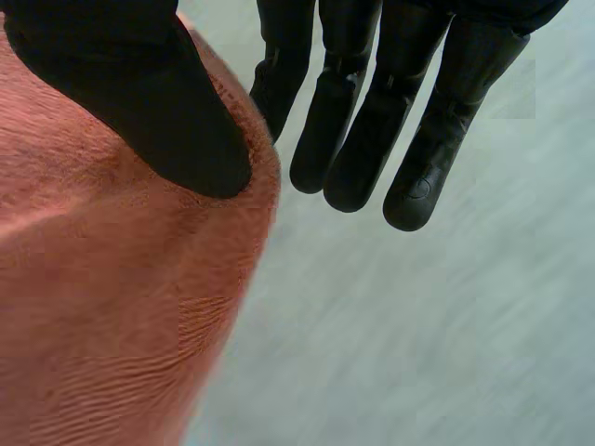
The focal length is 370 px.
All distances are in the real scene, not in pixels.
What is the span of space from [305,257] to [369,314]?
12.0cm

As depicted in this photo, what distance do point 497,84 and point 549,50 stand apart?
0.311ft

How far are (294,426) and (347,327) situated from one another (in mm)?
155

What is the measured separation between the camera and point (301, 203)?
0.542 m

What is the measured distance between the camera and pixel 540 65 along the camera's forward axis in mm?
541

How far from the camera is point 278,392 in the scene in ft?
1.682

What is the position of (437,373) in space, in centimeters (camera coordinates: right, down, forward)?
(19.7, 21.1, 50.0)

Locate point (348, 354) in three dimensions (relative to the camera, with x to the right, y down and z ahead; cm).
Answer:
(7.5, 18.9, 51.2)

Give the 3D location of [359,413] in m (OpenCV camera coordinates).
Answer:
(0.090, 0.266, 0.502)

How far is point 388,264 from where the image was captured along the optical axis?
523 millimetres

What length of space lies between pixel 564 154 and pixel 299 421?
0.535 m

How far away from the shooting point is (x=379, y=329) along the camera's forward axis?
513 mm

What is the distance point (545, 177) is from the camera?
52.1cm

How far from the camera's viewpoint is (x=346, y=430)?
0.500 metres

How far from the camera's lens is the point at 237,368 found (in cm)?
52.1

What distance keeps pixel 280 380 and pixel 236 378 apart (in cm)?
6.2

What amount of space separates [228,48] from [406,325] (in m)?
0.501

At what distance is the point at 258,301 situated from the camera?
53.0cm
